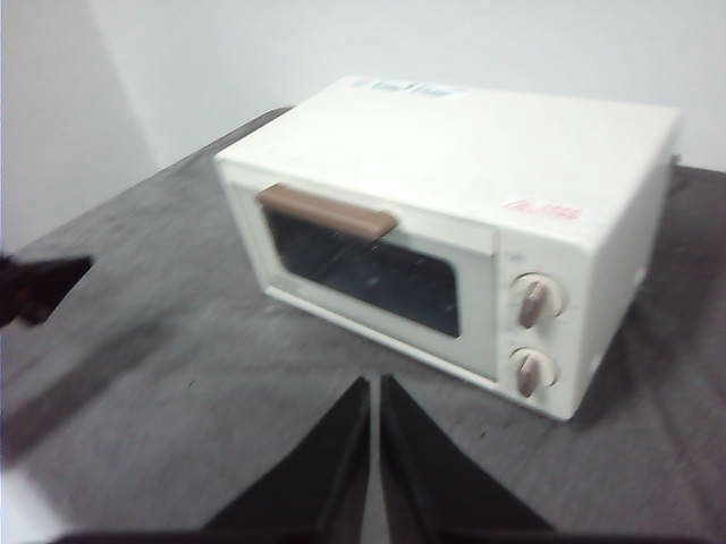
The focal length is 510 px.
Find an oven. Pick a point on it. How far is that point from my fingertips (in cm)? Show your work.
Where the fingertips would meet: at (376, 393), depth ≈ 12.3 cm
Oven: at (455, 215), depth ≈ 36.3 cm
Forward = object depth - fingertip depth = 36.3 - 12.3 = 24.0 cm
Right of the fingertips ≈ 5.8 cm
Down from the fingertips ≈ -6.8 cm
Total distance = √(forward² + right² + down²) = √(24.0² + 5.8² + (-6.8)²) = 25.6 cm
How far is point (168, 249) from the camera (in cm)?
76.2
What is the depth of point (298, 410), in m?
0.499
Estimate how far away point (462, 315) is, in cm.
42.6
